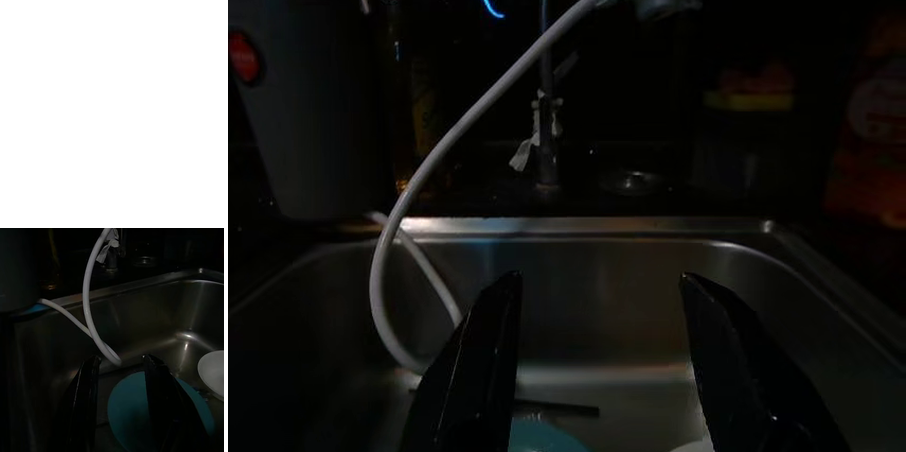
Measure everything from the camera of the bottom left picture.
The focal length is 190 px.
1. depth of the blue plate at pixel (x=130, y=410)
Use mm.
Roughly 406 mm from the viewpoint.
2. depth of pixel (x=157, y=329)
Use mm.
Roughly 539 mm from the viewpoint.
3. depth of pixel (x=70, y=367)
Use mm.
Roughly 467 mm from the viewpoint.
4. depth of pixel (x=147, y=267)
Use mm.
Roughly 508 mm from the viewpoint.
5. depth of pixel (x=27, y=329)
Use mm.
Roughly 349 mm from the viewpoint.
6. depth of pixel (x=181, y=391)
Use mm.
Roughly 77 mm from the viewpoint.
